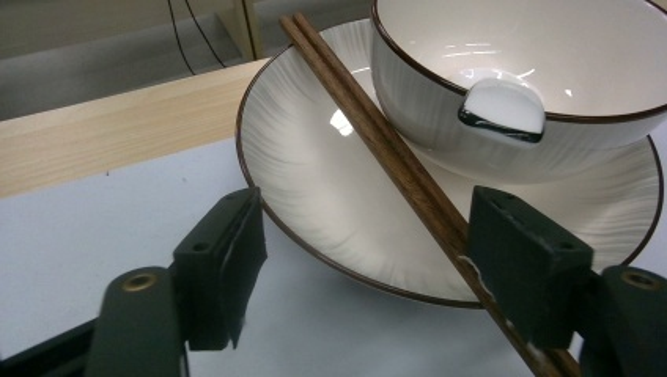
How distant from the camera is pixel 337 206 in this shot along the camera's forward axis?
155 mm

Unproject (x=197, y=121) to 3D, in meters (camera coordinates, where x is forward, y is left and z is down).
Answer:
(0.229, 0.091, -0.045)

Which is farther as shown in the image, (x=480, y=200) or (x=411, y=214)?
(x=411, y=214)

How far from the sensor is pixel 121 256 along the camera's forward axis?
0.145m

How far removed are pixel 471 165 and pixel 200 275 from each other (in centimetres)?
9.8

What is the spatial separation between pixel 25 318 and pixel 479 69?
21.9 cm

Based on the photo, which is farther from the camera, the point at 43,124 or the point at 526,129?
the point at 43,124

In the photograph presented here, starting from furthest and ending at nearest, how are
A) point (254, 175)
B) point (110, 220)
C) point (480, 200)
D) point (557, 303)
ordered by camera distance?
point (110, 220) > point (254, 175) > point (480, 200) > point (557, 303)

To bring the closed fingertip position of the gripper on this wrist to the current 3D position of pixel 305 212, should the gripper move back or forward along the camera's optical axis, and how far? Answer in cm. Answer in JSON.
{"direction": "forward", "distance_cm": 3.2}

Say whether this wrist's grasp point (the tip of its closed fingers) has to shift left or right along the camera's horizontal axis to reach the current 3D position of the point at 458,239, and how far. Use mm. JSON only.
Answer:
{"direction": "right", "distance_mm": 28}

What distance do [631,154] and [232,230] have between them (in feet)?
0.540

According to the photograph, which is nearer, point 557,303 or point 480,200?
point 557,303

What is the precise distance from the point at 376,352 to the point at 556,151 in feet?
0.297

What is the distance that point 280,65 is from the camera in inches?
7.15

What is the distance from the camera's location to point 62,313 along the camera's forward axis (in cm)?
13.1

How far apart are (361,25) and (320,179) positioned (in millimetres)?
107

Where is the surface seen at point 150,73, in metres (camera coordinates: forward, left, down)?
(1.144, 0.619, -0.391)

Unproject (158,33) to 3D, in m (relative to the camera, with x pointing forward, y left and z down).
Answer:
(1.222, 0.633, -0.560)

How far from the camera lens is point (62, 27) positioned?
3.149 feet

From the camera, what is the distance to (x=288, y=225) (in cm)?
12.6

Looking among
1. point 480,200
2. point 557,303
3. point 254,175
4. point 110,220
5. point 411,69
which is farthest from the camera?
point 110,220

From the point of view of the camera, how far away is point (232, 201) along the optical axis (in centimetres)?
8.7

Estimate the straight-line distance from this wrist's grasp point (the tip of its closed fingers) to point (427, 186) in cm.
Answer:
2.7

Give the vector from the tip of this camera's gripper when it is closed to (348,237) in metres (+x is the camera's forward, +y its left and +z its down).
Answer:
(0.028, 0.003, 0.013)

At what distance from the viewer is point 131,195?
164mm

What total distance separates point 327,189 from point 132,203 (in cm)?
9.3

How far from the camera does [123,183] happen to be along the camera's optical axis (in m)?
0.169
